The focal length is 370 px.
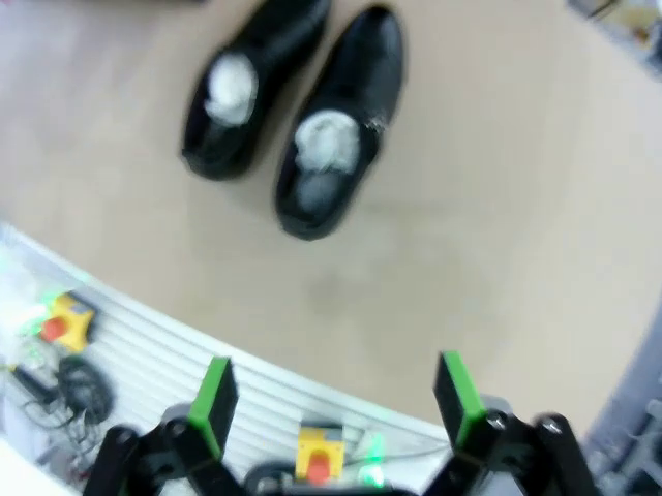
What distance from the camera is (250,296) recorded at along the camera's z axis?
42.2 centimetres

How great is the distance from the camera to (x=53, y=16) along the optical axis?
37.4 cm

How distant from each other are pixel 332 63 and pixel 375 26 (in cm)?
6.6

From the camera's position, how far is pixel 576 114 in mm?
380

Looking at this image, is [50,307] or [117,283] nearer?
[117,283]

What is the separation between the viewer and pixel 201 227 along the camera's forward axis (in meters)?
0.413

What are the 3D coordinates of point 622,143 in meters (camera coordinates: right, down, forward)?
(0.393, -0.150, 0.381)

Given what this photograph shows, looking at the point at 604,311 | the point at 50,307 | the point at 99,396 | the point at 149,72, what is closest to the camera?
the point at 149,72

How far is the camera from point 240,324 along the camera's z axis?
0.428m

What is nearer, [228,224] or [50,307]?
[228,224]

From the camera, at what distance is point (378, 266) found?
41.3 cm

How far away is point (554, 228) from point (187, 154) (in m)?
0.414

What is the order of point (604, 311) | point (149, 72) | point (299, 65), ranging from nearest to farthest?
point (299, 65) < point (149, 72) < point (604, 311)

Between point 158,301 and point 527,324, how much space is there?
45.6 centimetres

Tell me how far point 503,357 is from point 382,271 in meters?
0.194

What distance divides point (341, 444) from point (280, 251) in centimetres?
33.5

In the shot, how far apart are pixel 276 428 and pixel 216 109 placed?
510mm

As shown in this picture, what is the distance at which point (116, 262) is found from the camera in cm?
42.2

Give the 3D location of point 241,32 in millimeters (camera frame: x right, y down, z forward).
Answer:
(-87, -218, 318)

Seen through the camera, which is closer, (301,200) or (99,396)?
(301,200)

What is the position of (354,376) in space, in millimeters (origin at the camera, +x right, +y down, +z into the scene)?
(29, 146, 433)

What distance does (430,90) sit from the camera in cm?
38.4

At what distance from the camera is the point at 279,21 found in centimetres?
32.3
